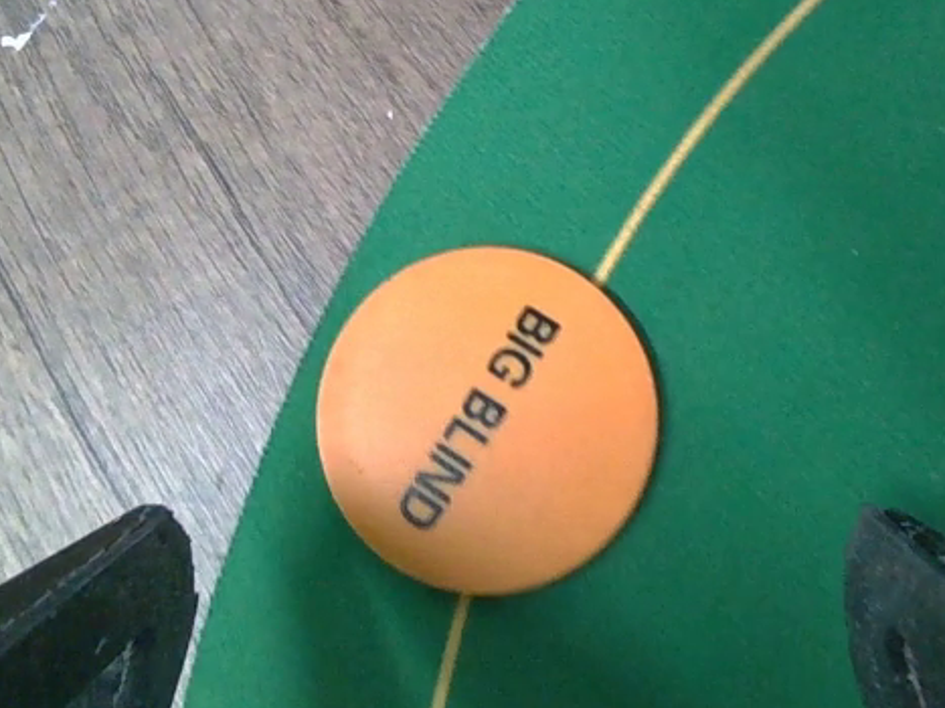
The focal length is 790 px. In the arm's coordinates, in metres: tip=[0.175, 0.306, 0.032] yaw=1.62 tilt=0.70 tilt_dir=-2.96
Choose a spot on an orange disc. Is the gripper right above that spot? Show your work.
Orange disc: pixel (490, 399)
Spot straight below the gripper: (528, 549)
Offset right in the image ~ -0.006 m
Offset up in the image ~ 0.020 m
Image right, in the arm's axes = (cos(yaw), sin(yaw)) = (cos(1.62), sin(1.62)) = (-0.049, 0.999)
Image up, in the arm's axes = (-sin(yaw), cos(yaw)) = (-0.999, -0.049)
Move = offset right * image right + offset up * image up = -0.006 * (-0.049, 0.999) + 0.020 * (-0.999, -0.049) = (-0.020, -0.007) m
New position = tip + move = (0.175, 0.306) + (-0.020, -0.007) = (0.155, 0.299) m
Length of the move = sqrt((-0.020)**2 + (-0.007)**2) = 0.021 m
Lined up (within 0.02 m)? 0.021 >= 0.02, so no
